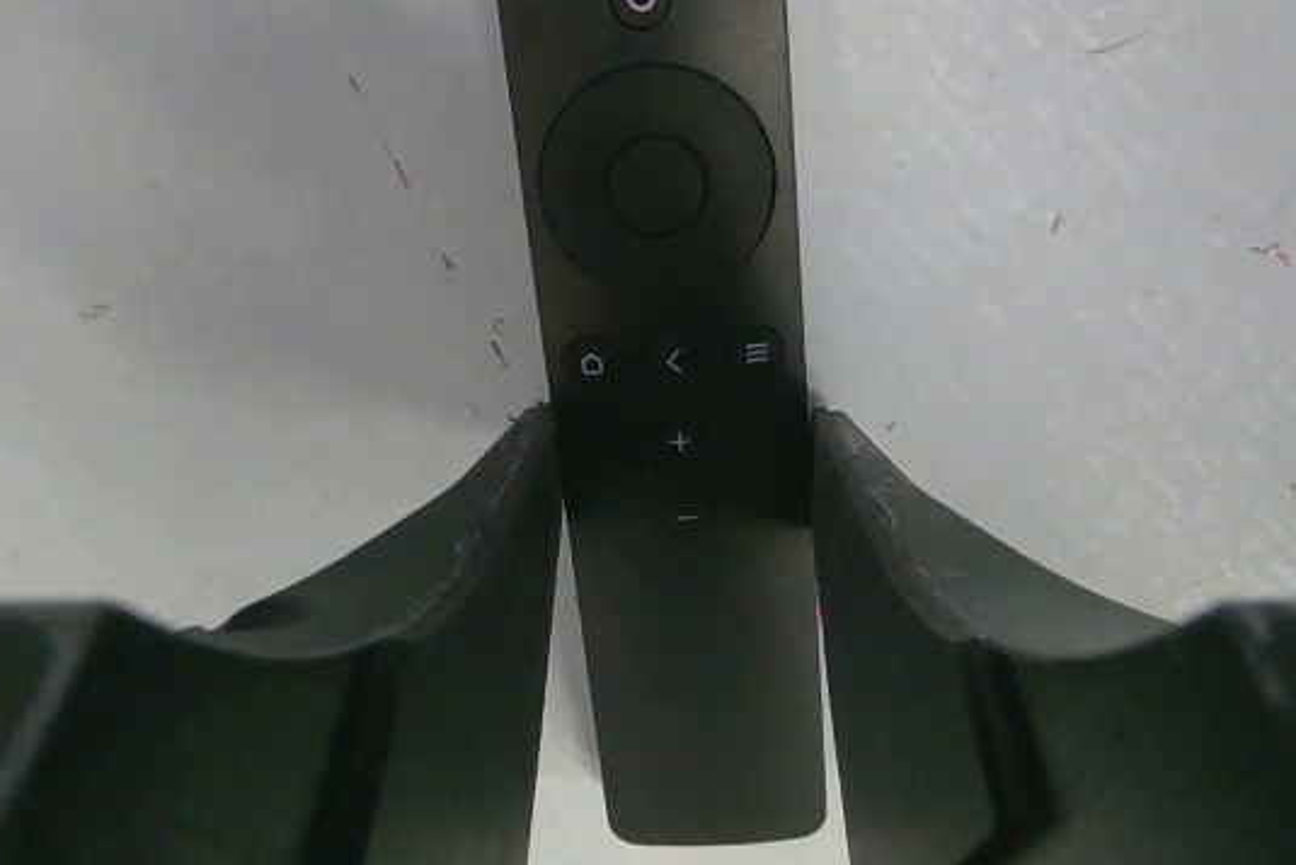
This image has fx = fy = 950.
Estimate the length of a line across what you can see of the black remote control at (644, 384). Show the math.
Physical size ≈ 3.6 cm
Edge pixels: (554, 392), (802, 371)
Size in pixels = sqrt((802 - 554)^2 + (392 - 371)^2) = 249 px
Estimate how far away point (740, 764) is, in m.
0.157
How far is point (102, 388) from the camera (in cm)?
15.2
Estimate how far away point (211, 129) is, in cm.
14.0
